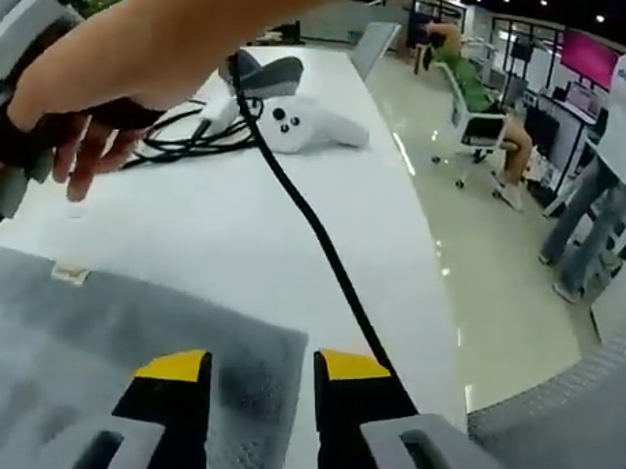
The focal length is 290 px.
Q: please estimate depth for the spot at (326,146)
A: 35.4 cm.
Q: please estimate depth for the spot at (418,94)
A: 367.2 cm.
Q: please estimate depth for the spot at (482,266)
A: 143.1 cm.
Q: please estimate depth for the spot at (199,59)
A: 9.4 cm.
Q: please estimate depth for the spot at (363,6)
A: 457.7 cm.
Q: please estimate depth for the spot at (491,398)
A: 89.9 cm.
